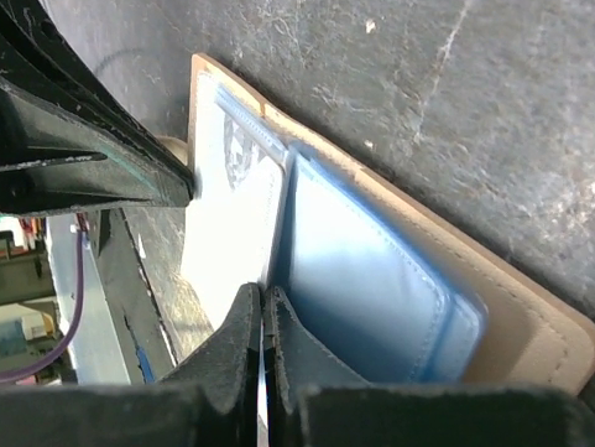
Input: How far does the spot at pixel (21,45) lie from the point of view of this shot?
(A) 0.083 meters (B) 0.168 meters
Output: B
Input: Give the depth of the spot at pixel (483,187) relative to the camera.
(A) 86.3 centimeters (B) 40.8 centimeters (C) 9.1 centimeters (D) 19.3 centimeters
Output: C
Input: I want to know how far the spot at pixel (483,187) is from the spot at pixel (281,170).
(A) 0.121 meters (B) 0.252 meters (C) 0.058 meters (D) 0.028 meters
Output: C
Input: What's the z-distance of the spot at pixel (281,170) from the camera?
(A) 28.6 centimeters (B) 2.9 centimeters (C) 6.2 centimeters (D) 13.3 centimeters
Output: D
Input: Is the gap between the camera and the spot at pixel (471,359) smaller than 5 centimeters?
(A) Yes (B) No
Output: B
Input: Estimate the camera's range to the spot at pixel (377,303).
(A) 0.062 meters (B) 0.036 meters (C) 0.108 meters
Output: C
